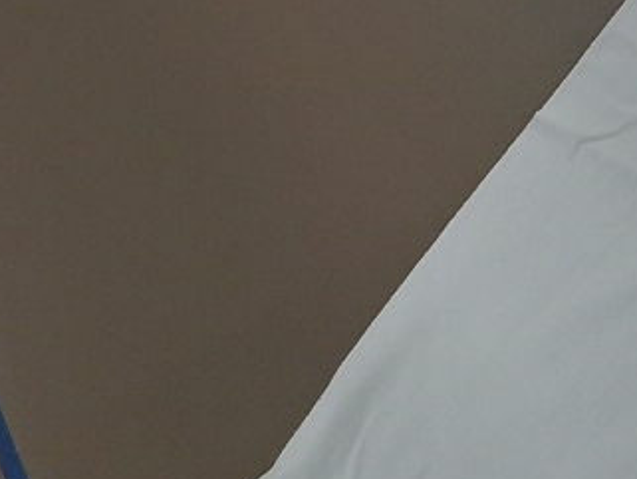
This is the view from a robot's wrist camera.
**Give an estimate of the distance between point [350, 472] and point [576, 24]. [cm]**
~25 cm

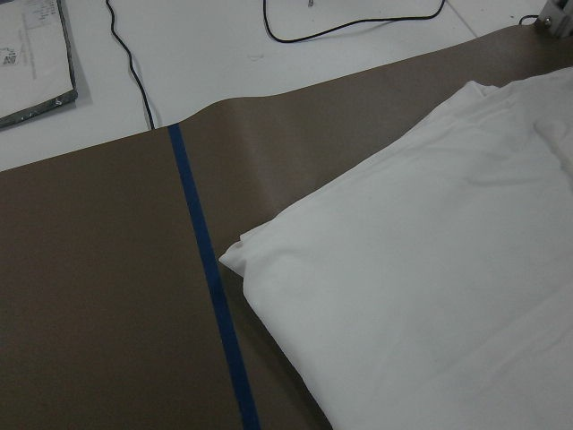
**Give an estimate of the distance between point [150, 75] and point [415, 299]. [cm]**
~44 cm

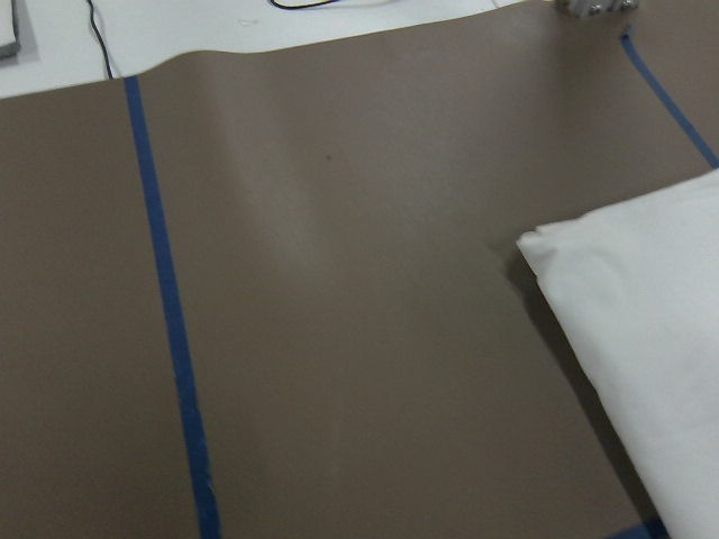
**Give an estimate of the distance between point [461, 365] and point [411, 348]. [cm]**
~3 cm

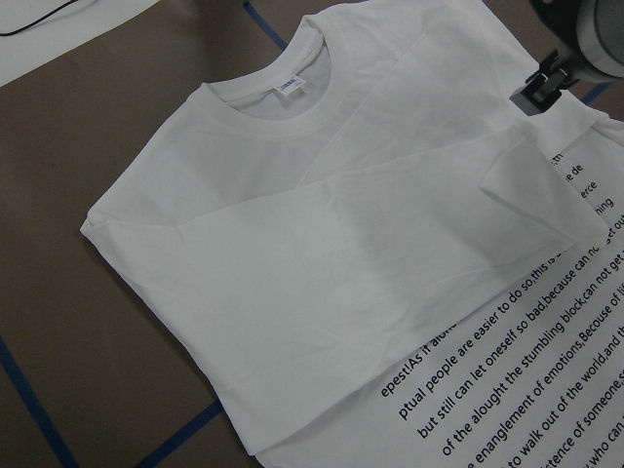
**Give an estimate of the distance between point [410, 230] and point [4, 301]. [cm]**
~37 cm

